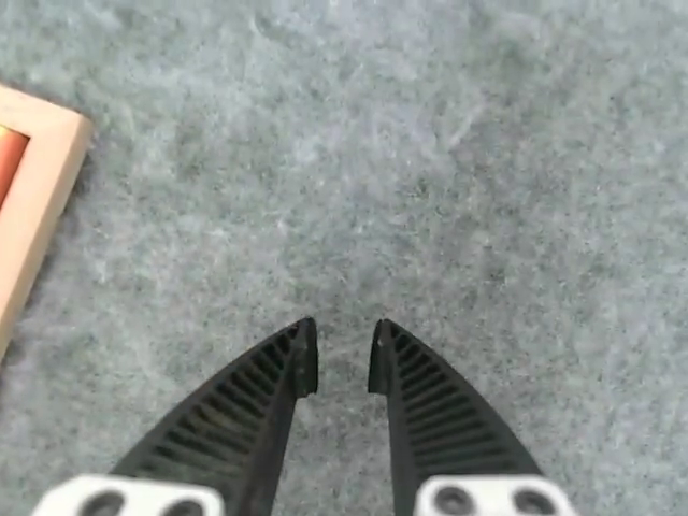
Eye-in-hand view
Which has the larger depth value, pixel [665, 91] or pixel [209, 402]? Use a full sentence. -> Of the pair pixel [665, 91] and pixel [209, 402], the one farther out is pixel [665, 91].
How far apart, point to point, are pixel [400, 18] and pixel [547, 58]? Use a full sentence. -> The distance separating pixel [400, 18] and pixel [547, 58] is roughly 4.8 cm.
Is pixel [278, 356] located more distant from the camera compared to pixel [547, 58]? Answer yes or no. -> no
depth check: pixel [20, 257] vs pixel [400, 18], which is farther
Use a full sentence. -> Of pixel [20, 257] and pixel [400, 18], the more distant from the viewpoint is pixel [400, 18].
Report the depth value at pixel [211, 357]. Use a full sentence. -> Measured from the camera, pixel [211, 357] is 13.4 cm away.
Between pixel [209, 402] and pixel [211, 357], what's the distance? Use a full sentence. -> The Euclidean distance from pixel [209, 402] to pixel [211, 357] measures 3.8 cm.
Find the distance between pixel [278, 356] and pixel [20, 257]. Use a full sentence. -> In the real scene, pixel [278, 356] and pixel [20, 257] are separated by 7.0 cm, point to point.
